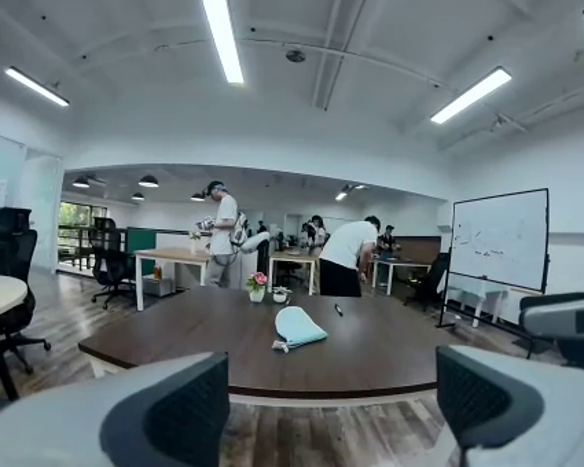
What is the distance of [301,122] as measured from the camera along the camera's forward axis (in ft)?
10.757

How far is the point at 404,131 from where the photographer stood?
3252 millimetres

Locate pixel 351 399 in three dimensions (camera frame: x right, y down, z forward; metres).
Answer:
(0.115, 0.363, 0.360)

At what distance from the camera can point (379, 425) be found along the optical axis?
0.840m

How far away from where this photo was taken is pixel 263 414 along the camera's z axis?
0.995 meters

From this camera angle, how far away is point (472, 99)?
1.523 metres

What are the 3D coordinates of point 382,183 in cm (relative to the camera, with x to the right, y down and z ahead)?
(150.3, -87.4, 323.7)

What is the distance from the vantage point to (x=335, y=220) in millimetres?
5530

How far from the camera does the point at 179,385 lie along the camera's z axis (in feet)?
0.173

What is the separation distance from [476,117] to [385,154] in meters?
1.620

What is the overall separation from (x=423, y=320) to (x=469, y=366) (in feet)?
3.038

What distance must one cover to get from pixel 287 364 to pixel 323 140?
11.180 ft

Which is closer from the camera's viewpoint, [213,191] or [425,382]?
[425,382]

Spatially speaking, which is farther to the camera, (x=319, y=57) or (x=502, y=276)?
(x=319, y=57)

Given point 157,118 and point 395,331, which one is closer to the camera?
point 395,331

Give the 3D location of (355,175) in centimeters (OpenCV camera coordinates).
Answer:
(101.5, -97.9, 325.0)

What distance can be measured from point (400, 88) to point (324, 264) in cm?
276.8

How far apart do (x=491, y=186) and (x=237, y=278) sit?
4.028 m

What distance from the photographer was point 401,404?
3.212 feet

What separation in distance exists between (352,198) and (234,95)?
3766mm

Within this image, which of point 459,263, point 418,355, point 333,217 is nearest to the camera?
point 418,355

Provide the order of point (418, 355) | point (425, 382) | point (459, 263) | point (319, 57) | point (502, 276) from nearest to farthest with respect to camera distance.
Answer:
1. point (425, 382)
2. point (418, 355)
3. point (502, 276)
4. point (459, 263)
5. point (319, 57)

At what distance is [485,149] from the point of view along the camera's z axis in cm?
240.6
